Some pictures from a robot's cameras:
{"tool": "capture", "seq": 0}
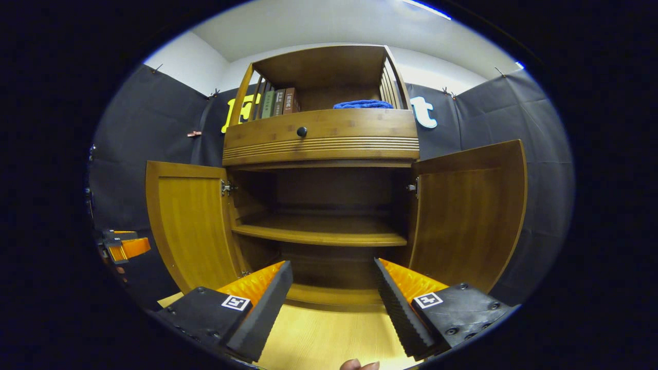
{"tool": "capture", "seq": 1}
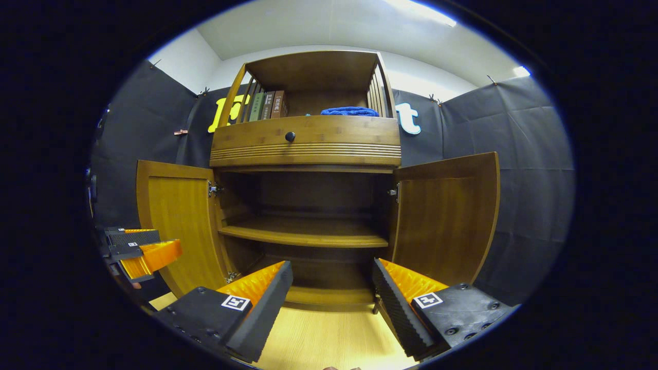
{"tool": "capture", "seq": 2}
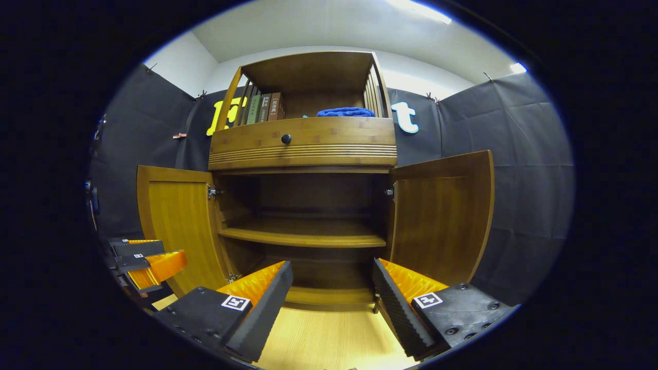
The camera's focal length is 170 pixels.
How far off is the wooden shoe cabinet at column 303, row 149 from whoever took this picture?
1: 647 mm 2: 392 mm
2: 392 mm
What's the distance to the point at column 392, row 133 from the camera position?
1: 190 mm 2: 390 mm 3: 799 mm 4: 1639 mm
2: 390 mm
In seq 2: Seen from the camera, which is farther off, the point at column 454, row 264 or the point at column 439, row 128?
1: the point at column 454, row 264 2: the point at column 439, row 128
2: the point at column 439, row 128
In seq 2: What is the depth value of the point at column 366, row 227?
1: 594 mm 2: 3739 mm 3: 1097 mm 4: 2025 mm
1: 594 mm
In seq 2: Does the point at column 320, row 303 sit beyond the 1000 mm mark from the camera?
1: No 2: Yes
1: No
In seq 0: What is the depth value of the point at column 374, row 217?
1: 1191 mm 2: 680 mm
2: 680 mm
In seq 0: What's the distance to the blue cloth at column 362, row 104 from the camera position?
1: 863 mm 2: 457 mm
2: 457 mm
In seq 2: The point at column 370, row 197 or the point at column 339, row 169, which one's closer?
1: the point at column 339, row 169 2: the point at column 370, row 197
1: the point at column 339, row 169
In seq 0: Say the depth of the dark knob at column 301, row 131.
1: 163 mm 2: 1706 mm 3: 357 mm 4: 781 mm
3: 357 mm
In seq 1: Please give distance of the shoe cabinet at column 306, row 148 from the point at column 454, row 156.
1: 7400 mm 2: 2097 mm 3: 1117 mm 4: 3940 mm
3: 1117 mm
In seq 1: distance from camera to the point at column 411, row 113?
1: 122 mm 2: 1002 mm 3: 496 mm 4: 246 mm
2: 1002 mm
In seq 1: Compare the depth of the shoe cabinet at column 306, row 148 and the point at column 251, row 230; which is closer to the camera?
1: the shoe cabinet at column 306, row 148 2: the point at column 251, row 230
1: the shoe cabinet at column 306, row 148
